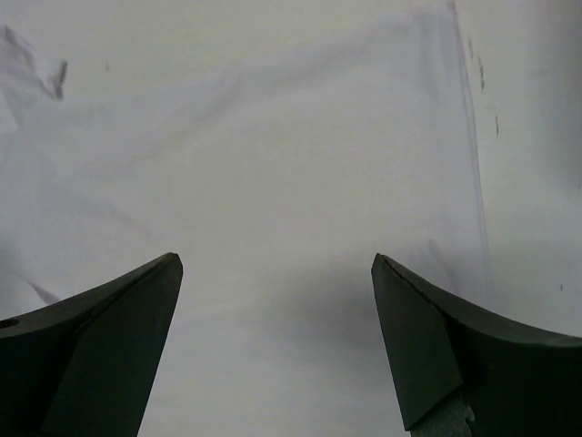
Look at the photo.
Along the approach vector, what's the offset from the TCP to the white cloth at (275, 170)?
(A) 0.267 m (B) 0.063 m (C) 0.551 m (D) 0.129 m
D
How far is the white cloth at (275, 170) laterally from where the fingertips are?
Left: 0.007 m.
